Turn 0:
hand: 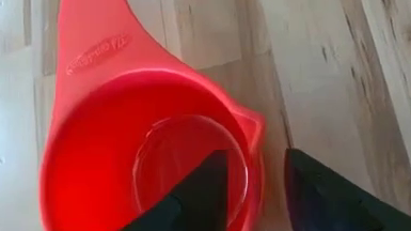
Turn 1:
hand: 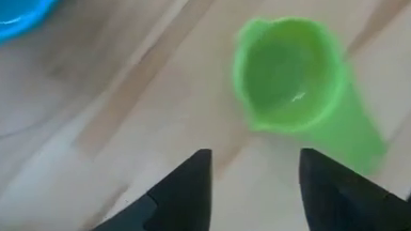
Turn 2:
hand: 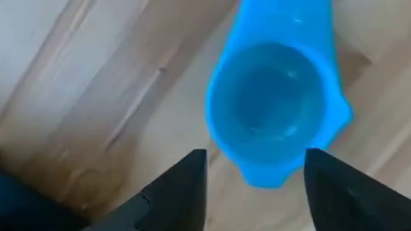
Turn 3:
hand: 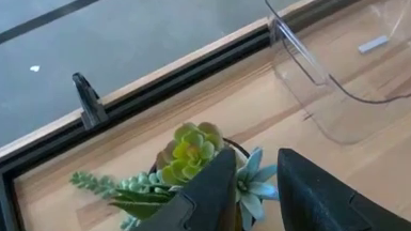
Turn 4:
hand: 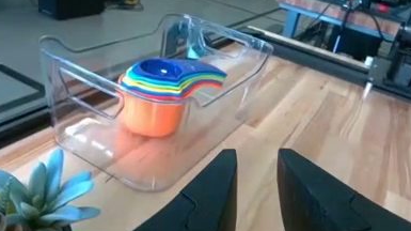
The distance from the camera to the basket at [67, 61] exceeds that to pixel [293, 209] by 8.6 in.
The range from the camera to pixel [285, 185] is 3.6 in.
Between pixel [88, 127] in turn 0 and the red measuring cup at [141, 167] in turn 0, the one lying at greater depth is the red measuring cup at [141, 167] in turn 0.
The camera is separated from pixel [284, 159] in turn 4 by 3.8 in.
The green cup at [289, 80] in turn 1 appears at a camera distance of 8.7 in.
